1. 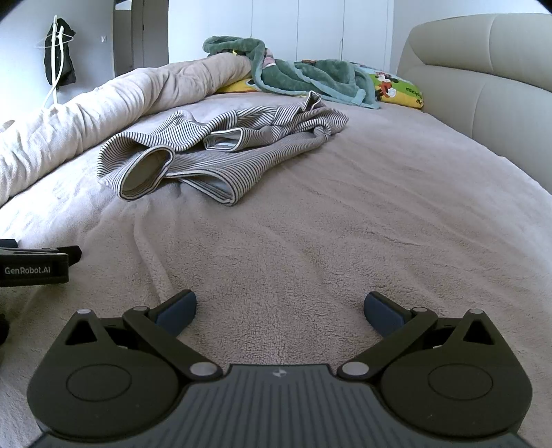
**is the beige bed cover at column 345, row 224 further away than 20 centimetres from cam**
Yes

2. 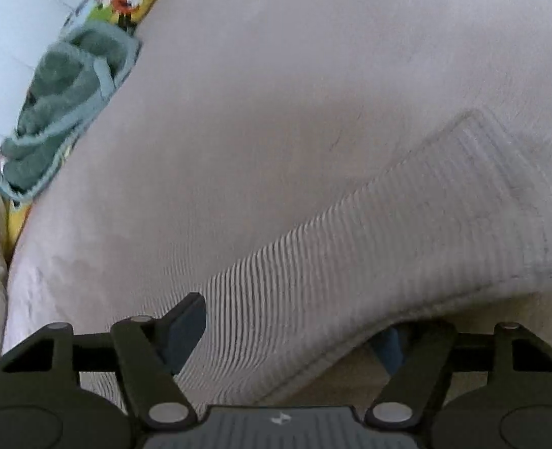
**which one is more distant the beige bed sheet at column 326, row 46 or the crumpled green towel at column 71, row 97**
crumpled green towel

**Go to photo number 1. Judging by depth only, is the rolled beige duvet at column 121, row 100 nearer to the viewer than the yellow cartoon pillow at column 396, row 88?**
Yes

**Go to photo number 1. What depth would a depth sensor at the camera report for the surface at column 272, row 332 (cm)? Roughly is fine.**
17

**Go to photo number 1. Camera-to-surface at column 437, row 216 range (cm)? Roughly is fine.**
29

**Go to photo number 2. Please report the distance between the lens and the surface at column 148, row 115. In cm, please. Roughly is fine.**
47

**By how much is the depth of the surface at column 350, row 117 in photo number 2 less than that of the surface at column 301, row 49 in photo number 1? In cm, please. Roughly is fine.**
209

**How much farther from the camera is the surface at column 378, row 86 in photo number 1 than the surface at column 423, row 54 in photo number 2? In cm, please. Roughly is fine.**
93

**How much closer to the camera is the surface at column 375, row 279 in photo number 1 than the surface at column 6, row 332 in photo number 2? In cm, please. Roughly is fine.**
47

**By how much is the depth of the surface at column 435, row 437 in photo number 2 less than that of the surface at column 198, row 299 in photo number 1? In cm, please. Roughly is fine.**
14

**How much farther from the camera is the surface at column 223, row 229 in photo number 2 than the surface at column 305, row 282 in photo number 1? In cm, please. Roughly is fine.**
7

